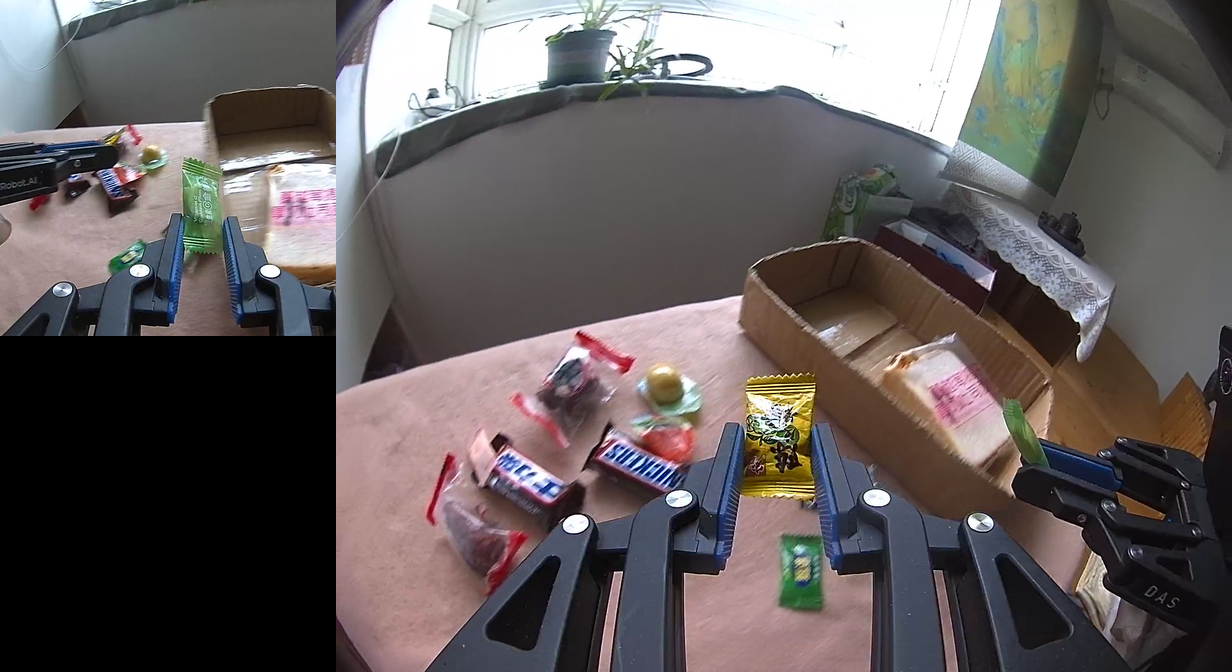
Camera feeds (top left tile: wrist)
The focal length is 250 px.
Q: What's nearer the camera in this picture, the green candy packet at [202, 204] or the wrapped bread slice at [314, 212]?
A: green candy packet
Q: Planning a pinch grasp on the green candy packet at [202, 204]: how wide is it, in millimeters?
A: 21
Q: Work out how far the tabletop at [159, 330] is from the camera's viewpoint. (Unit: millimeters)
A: 169
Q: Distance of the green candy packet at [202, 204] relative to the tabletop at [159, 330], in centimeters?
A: 13.0
